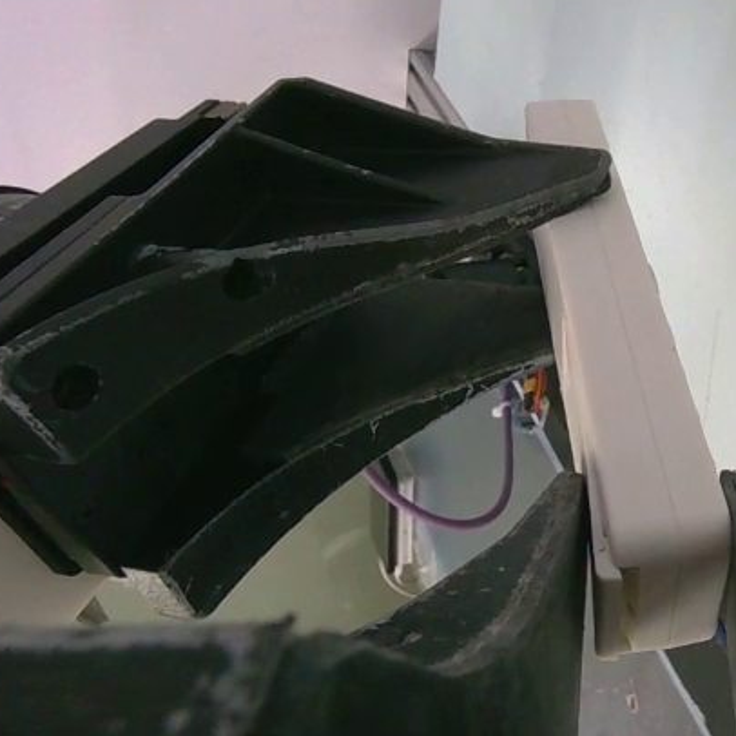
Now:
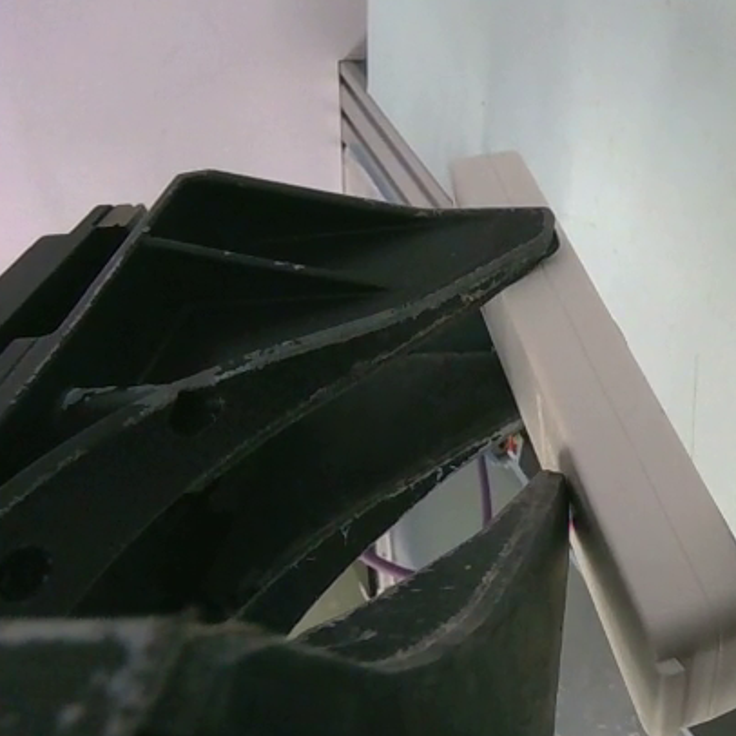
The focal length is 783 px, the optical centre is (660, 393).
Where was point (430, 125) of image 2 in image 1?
[489, 105]
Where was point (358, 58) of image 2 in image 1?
[427, 48]
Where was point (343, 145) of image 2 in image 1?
hidden
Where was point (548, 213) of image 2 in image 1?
moved
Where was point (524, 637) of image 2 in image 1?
on the gripper
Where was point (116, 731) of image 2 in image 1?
on the gripper
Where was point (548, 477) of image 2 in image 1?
on the gripper
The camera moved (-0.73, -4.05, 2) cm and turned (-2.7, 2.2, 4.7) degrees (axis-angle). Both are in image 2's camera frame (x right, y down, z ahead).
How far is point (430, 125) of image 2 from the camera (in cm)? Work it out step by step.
Same point in image 1: (489, 105)
Lens distortion: small
Without the rotation = (489, 105) rotated by (2.7, -2.2, -4.7) degrees = (428, 76)
Parallax in y = 76 - 125 = -49 px
Pixels from centre = 76 - 393 = -317 px
Depth = (focal length * move down - pixels from centre * move ahead) / parallax = (783 * (-4.05) - (-317) * 2) / (-49) = (-3171.15 - (-634)) / (-49) = -2537.15 / (-49) = 51.8 cm
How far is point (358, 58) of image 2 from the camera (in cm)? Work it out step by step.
Same point in image 1: (427, 48)
Lens distortion: small
Without the rotation = (427, 48) rotated by (2.7, -2.2, -4.7) degrees = (358, 21)
Parallax in y = 21 - 58 = -37 px
Pixels from centre = 21 - 393 = -372 px
Depth = (focal length * move down - pixels from centre * move ahead) / parallax = (783 * (-4.05) - (-372) * 2) / (-37) = (-3171.15 - (-744)) / (-37) = -2427.15 / (-37) = 65.6 cm
